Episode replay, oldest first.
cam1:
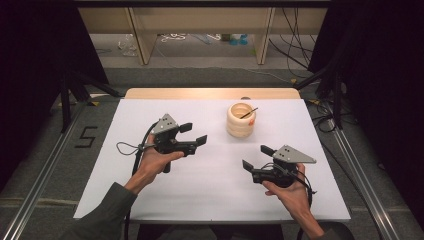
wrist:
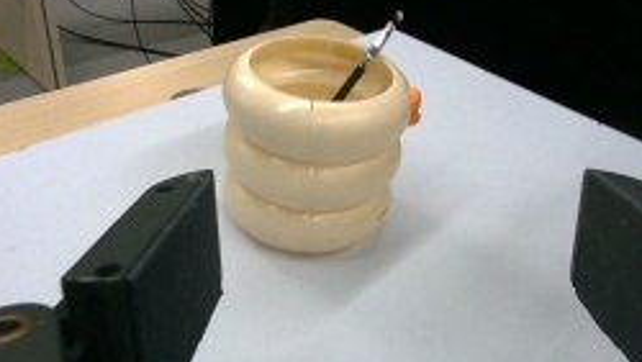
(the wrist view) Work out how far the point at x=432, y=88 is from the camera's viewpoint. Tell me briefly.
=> Around 518 millimeters.
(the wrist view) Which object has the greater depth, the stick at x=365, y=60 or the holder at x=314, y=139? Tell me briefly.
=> The stick, it's more distant.
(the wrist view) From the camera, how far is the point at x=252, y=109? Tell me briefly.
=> It's about 275 millimeters away.
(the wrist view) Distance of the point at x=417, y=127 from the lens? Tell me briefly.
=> Looks like 459 millimeters.
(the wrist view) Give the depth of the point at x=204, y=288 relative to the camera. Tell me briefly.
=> I'd estimate 95 millimeters.
